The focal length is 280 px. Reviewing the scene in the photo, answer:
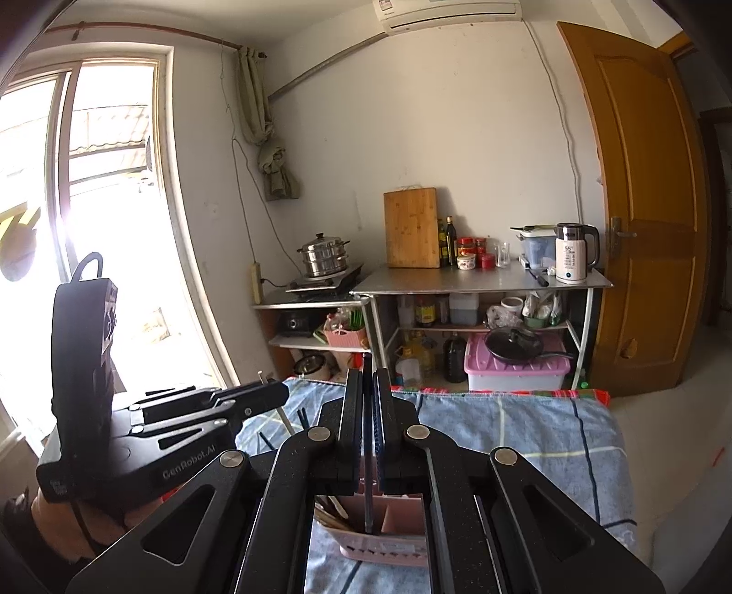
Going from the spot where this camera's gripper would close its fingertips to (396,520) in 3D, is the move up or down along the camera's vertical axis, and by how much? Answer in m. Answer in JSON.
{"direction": "down", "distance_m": 0.218}

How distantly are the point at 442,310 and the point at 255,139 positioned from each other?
154.8 cm

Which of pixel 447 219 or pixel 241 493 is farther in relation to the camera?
pixel 447 219

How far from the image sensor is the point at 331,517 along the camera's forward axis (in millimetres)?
254

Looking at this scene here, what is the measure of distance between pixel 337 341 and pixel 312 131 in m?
1.32

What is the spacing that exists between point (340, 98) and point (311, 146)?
37.1cm

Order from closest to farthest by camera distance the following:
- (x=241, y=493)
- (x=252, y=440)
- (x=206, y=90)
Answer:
1. (x=241, y=493)
2. (x=252, y=440)
3. (x=206, y=90)

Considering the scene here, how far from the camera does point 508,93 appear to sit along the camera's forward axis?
1.03m

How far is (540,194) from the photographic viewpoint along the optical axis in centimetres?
119.7

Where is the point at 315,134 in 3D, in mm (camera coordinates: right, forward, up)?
(-311, 1535, 1103)

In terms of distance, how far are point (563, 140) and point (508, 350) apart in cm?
117.0

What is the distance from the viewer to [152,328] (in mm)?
3220

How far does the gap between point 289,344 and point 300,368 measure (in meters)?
0.20

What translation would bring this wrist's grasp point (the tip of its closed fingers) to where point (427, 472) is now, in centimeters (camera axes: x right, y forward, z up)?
(1.6, -6.5, -0.8)

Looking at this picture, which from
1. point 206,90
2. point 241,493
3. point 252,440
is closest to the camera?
point 241,493

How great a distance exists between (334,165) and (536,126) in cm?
122.0

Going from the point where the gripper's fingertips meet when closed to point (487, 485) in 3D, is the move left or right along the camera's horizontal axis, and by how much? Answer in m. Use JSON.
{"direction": "right", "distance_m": 0.032}

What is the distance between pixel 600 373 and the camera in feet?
3.46

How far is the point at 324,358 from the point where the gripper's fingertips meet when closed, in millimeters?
1652

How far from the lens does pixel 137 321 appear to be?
9.802 ft

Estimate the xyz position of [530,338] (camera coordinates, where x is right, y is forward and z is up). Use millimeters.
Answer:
(788, 1162, -148)

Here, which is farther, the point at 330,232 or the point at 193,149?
the point at 330,232

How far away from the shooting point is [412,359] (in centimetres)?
155.9

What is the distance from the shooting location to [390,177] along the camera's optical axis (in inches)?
58.65

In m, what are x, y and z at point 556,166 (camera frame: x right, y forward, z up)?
(1.019, 1.096, 0.748)

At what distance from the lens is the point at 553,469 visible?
315 mm

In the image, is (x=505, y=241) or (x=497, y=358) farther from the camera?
(x=505, y=241)
